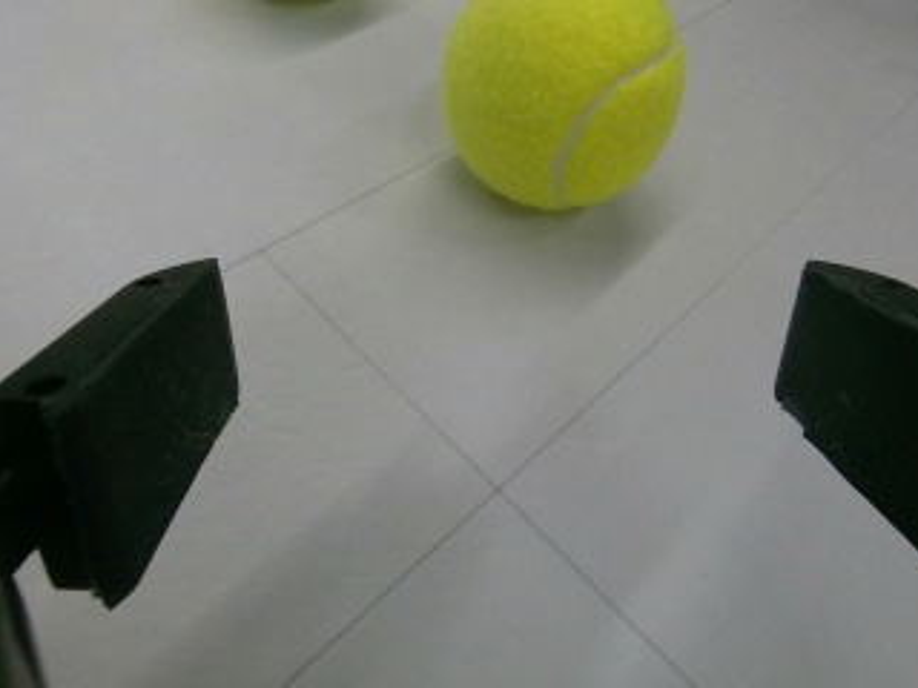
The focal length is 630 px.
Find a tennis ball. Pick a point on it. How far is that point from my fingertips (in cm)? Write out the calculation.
Where the fingertips would meet: pixel (495, 317), depth ≈ 10.8 cm
Tennis ball: pixel (566, 67), depth ≈ 14.4 cm
Ahead = object depth - fingertip depth = 14.4 - 10.8 = 3.6 cm
Right of the fingertips ≈ 1.8 cm
Down from the fingertips ≈ -6.0 cm
Distance = sqrt(ahead^2 + right^2 + down^2) = sqrt(3.6^2 + 1.8^2 + (-6.0)^2) = 7.2 cm
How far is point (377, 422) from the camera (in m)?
0.144
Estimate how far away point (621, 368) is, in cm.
16.2
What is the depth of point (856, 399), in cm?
8.0
